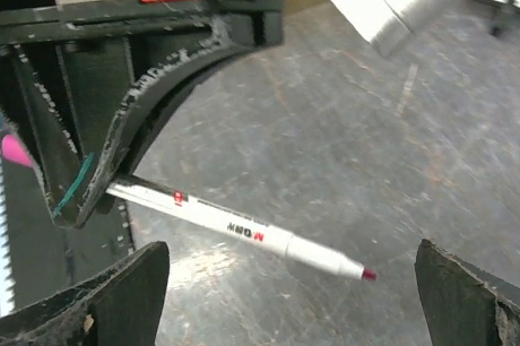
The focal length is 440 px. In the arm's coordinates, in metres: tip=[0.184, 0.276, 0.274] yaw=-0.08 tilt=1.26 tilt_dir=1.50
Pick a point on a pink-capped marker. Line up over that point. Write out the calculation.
Pink-capped marker: pixel (172, 202)
Where the gripper would land: (292, 263)
Error right in the picture ≈ -0.047 m
Error up in the picture ≈ 0.026 m
Picture right, in the arm's axes = (cos(yaw), sin(yaw)) = (cos(-0.08), sin(-0.08)) = (0.997, -0.080)
Picture up, in the arm's axes = (-sin(yaw), cos(yaw)) = (0.080, 0.997)
Move = error right · picture right + error up · picture up = -0.047 · (0.997, -0.080) + 0.026 · (0.080, 0.997) = (-0.045, 0.030) m
Target = tip + move = (0.184, 0.276) + (-0.045, 0.030) = (0.139, 0.306) m
Length of the move = √((-0.045)² + 0.030²) = 0.054 m
Lined up before the move (within 0.02 m)? 0.054 ≥ 0.02, so no
